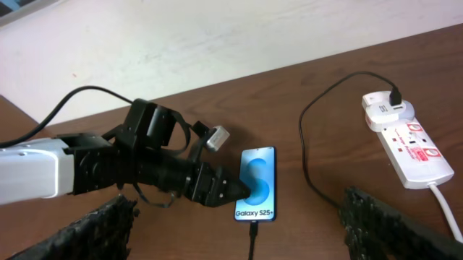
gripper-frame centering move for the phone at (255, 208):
Right: 44 millimeters and down: 230 millimeters.
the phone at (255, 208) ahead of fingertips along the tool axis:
249 millimeters.
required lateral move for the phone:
Right.
